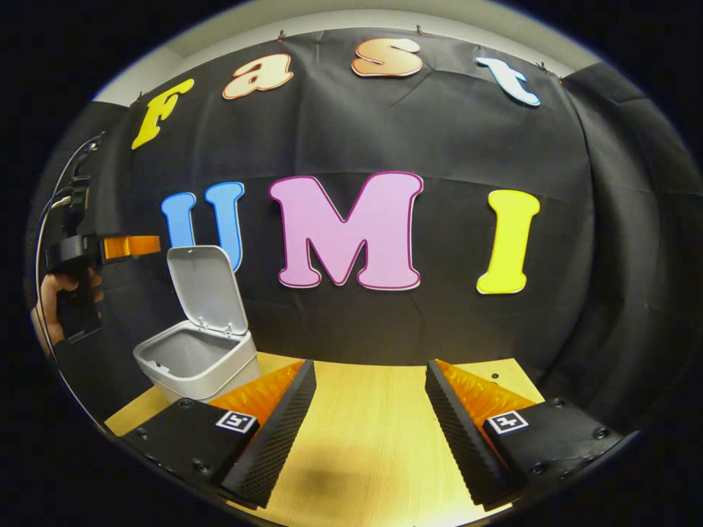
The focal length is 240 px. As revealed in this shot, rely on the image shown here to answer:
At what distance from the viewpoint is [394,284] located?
566 mm

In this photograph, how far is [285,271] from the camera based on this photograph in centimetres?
58.8

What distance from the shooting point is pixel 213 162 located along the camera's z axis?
52.3 cm

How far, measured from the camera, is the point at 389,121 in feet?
1.489

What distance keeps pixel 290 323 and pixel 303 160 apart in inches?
20.30

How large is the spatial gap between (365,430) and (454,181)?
69.9cm

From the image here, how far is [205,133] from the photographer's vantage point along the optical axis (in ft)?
1.587

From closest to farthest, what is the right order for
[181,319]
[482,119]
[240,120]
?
[482,119]
[240,120]
[181,319]

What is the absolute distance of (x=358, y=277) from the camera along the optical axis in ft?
1.873

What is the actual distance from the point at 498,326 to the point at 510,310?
0.214 feet

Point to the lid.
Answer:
[206, 289]

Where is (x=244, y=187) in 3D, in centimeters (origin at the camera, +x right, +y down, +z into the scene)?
(-27.7, -22.3, 53.1)

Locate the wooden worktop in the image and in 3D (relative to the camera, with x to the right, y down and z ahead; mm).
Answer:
(360,432), at (15, 442, 405)

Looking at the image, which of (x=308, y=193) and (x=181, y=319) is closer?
(x=308, y=193)

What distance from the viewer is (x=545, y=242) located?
482 millimetres

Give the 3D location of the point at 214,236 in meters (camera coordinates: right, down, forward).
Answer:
(-0.387, -0.090, 0.575)

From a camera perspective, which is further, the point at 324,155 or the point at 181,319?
the point at 181,319

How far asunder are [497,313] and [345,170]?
1.966ft

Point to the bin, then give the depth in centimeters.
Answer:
(199, 358), 42.5 centimeters

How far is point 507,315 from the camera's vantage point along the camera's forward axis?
0.563 meters
